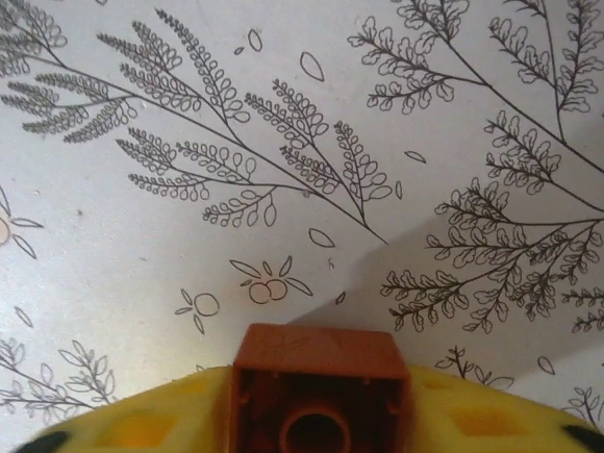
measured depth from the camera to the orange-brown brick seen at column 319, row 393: 8 centimeters
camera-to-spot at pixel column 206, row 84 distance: 9 centimeters
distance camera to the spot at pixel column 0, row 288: 10 centimeters
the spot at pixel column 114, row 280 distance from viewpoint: 9 centimeters
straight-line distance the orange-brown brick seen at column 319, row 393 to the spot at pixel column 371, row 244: 3 centimeters
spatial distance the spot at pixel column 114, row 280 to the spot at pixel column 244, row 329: 3 centimeters
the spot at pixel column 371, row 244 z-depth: 9 centimeters
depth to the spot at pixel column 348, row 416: 8 centimeters
